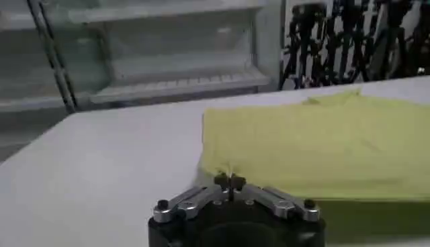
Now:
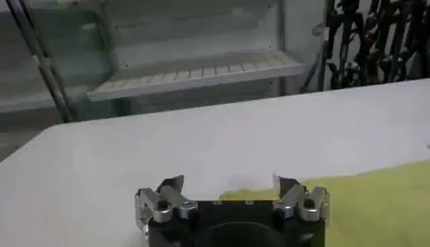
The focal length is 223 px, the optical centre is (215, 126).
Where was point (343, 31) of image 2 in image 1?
[301, 53]
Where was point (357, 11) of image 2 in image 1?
[310, 38]
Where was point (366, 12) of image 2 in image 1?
[315, 38]
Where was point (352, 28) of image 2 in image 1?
[307, 50]
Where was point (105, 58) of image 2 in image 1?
[105, 68]
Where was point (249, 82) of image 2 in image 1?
[228, 92]
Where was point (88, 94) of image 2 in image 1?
[91, 98]
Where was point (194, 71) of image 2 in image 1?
[181, 80]
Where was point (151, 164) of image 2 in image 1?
[151, 131]
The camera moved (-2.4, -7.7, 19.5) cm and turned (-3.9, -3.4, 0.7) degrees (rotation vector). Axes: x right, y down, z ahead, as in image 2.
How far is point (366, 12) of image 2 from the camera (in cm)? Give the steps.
In image 1: (315, 38)
Lens distortion: small
With the camera's turn undone = (315, 38) rotated by (3.9, 3.4, -0.7) degrees = (334, 16)
Shift in x = 334 - 366 = -32 px
Pixels from centre = 334 - 215 = 119 px
Depth = (focal length * move right - pixels from centre * move ahead) / shift = (223 * (-2.4) - 119 * 19.5) / (-32) = (-535.2 - 2320.5) / (-32) = -2855.7 / (-32) = 89.2 cm
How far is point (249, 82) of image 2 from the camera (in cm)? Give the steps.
In image 1: (228, 92)
Lens distortion: small
With the camera's turn undone = (228, 92) rotated by (3.9, 3.4, -0.7) degrees = (241, 76)
Shift in x = 241 - 249 = -8 px, too small to triangulate
Estimated depth: about 124.3 cm
